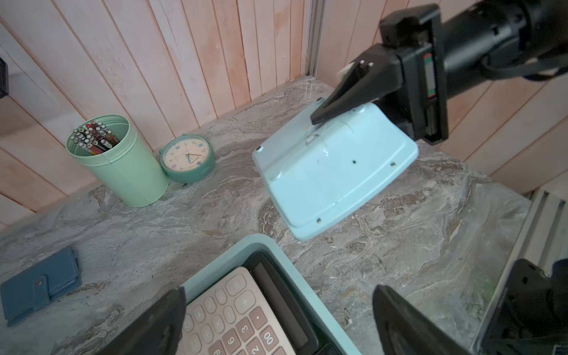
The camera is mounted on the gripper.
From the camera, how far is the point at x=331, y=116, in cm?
17.2 cm, roughly.
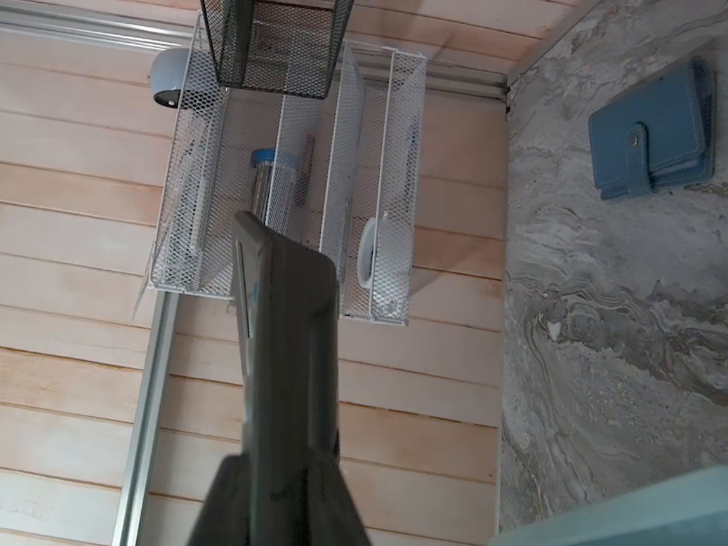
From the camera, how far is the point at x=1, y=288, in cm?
57.8 cm, roughly.
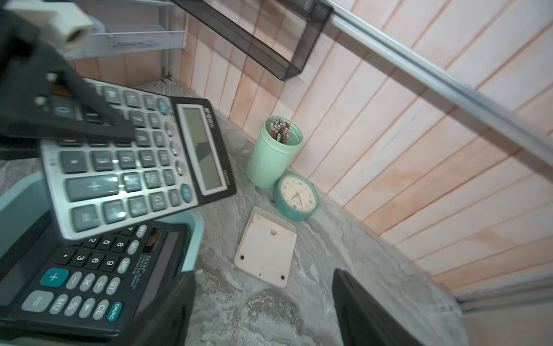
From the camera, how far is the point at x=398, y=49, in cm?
38.4 cm, roughly.
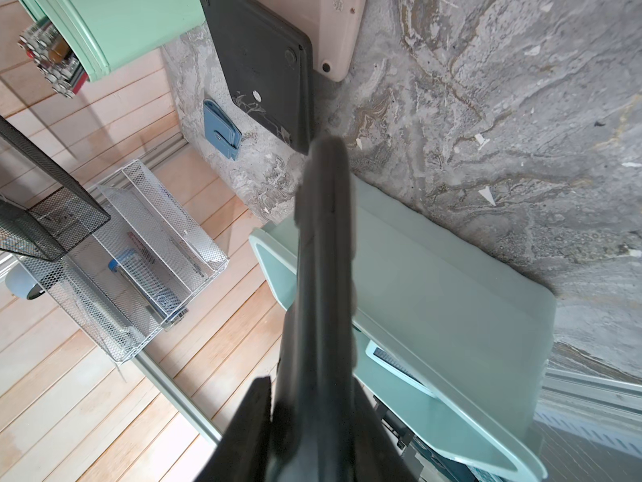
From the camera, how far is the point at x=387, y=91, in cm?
23.6 cm, roughly.
